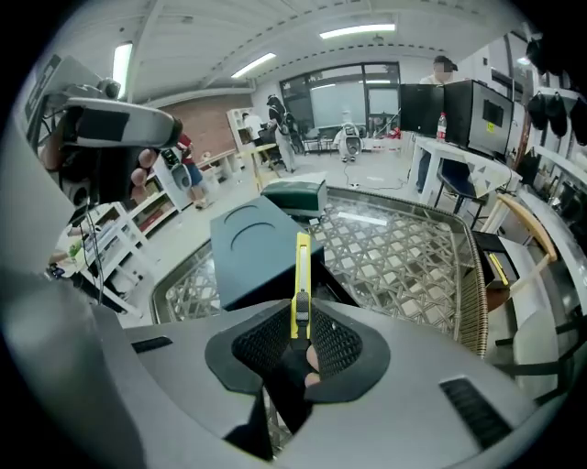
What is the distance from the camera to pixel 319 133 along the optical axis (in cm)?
368.2

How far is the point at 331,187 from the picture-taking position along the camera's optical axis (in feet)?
1.50

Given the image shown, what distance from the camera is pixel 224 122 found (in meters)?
3.17

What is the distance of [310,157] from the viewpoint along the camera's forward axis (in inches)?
146.94

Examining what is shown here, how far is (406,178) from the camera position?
70.78 inches

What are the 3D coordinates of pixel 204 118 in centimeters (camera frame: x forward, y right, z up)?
(269.1, -258.8, 314.0)

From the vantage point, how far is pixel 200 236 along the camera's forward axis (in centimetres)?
168.6

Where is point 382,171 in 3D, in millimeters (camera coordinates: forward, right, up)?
(2137, 1471, 1094)

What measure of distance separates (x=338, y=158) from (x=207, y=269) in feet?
12.09

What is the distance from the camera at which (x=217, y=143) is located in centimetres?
323.4

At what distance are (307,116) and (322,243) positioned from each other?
4.86m

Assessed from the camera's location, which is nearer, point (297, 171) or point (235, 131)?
point (297, 171)

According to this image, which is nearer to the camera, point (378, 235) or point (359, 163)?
point (378, 235)

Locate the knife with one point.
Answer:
(300, 276)

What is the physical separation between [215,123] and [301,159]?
2.76 meters

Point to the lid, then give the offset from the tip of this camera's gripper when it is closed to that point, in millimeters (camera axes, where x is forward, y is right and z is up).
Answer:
(251, 251), offset (92, -64, 25)

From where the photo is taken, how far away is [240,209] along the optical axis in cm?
31.1

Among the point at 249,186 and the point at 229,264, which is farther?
the point at 249,186

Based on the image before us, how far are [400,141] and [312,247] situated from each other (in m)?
4.06
